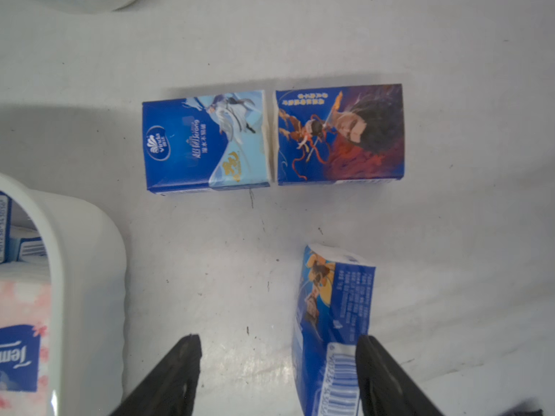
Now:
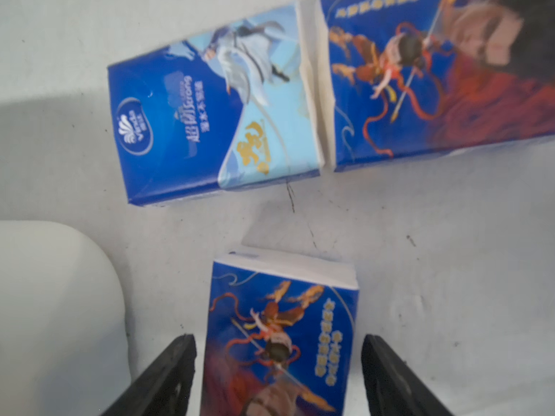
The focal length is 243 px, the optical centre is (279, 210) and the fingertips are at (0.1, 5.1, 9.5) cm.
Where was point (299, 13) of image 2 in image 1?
[264, 97]
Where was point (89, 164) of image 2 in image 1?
[108, 159]
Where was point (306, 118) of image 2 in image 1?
[262, 154]
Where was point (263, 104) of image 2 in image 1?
[240, 143]
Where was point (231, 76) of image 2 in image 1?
[223, 124]
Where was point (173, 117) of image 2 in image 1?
[185, 141]
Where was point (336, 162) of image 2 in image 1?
[277, 179]
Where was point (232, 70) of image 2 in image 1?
[223, 121]
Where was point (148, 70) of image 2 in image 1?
[171, 111]
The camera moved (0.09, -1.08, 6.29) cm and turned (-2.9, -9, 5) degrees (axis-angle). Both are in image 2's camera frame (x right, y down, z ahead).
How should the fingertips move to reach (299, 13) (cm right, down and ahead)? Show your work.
Match in image 1: (264, 97)
Lens distortion: small
Corrected for the turn = (264, 97) rotated by (2.9, 9, -5) degrees = (292, 82)
Disparity in y = 82 − 13 = 69 px
Pixels from centre = 82 − 210 = -128 px
Depth = (focal length × move down − pixels from centre × move ahead) / disparity = (243 × (-1.08) − (-128) × 6.29) / 69 = (-262.44 − (-805.12)) / 69 = 542.68 / 69 = 7.9 cm
Right of the camera ≈ 0.7 cm
Down from the camera ≈ -6.0 cm
From the fingertips = (right, down, depth) − fingertips = (0.7, -6.0, 7.9) − (0.1, 5.1, 9.5) = (0.6, -11.1, -1.6) cm
Between the fingers? no
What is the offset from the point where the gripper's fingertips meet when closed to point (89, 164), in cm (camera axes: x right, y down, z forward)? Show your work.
Match in image 1: (108, 159)
Lens distortion: small
Corrected for the turn = (108, 159) rotated by (2.9, 9, -5) degrees = (155, 164)
Disparity in x = 155 − 89 = 66 px
Pixels from centre = 155 − 279 = -124 px
Depth = (focal length × move right − pixels from centre × move ahead) / disparity = (243 × 0.09 − (-124) × 6.29) / 66 = (21.87 − (-779.96)) / 66 = 801.83 / 66 = 12.1 cm
Right of the camera = (x − centre x) × depth / focal length = (89 − 279) × 12.1 / 243 = -9.5 cm
Down from the camera = (y − centre y) × depth / focal length = (164 − 210) × 12.1 / 243 = -2.3 cm
From the fingertips = (right, down, depth) − fingertips = (-9.5, -2.3, 12.1) − (0.1, 5.1, 9.5) = (-9.6, -7.4, 2.6) cm
Between the fingers? no
